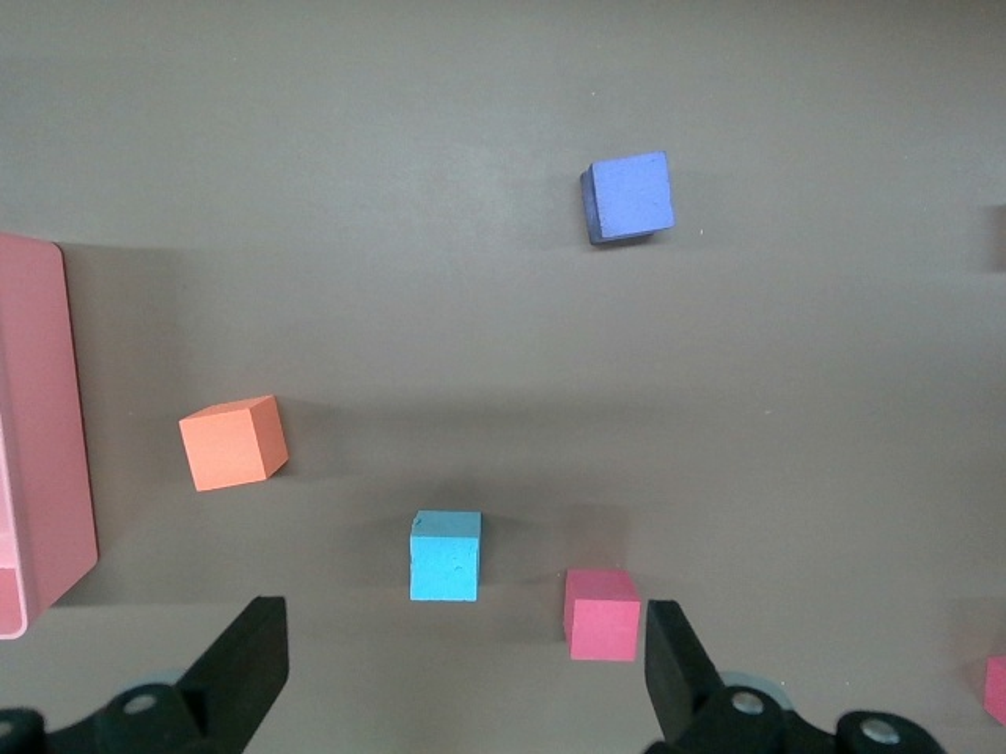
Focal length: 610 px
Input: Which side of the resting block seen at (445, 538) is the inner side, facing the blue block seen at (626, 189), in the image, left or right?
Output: right
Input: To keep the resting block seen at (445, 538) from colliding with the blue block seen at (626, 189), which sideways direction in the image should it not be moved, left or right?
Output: right
